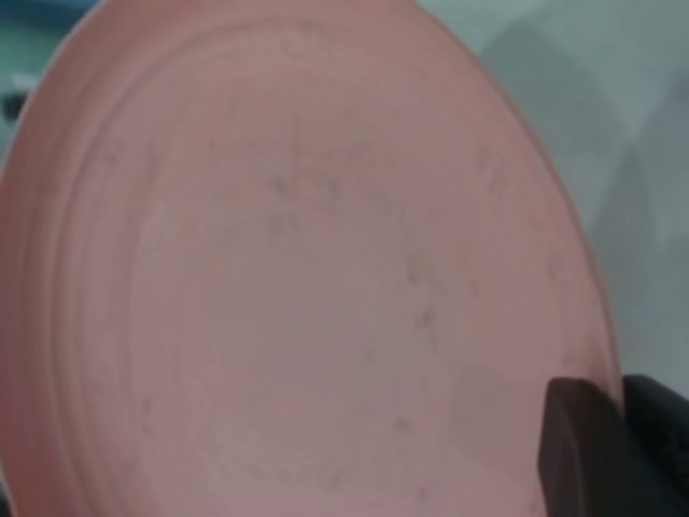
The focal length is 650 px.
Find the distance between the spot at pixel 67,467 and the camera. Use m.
0.221m.
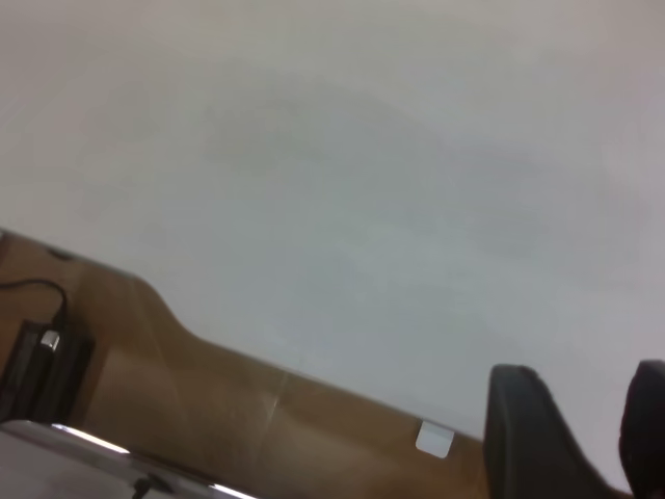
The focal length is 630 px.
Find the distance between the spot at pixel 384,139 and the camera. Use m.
0.443m.
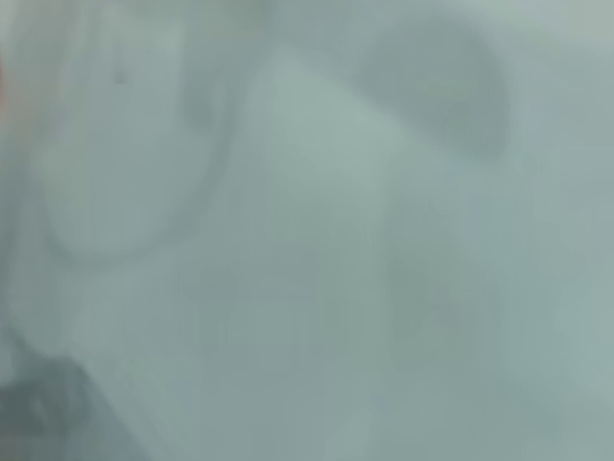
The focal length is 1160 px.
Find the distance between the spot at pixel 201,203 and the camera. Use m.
0.468m.
